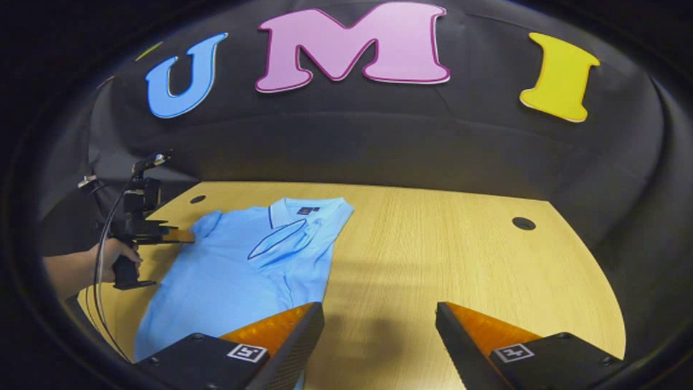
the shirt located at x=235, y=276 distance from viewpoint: 30.9cm
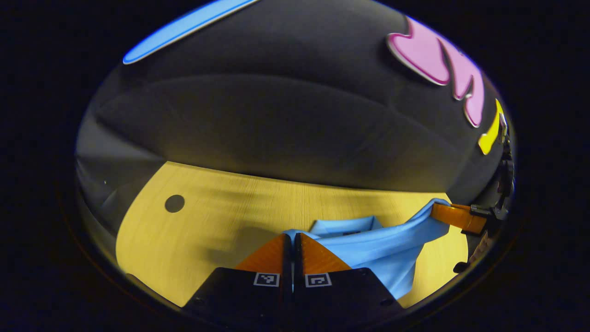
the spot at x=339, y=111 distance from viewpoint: 15.4cm
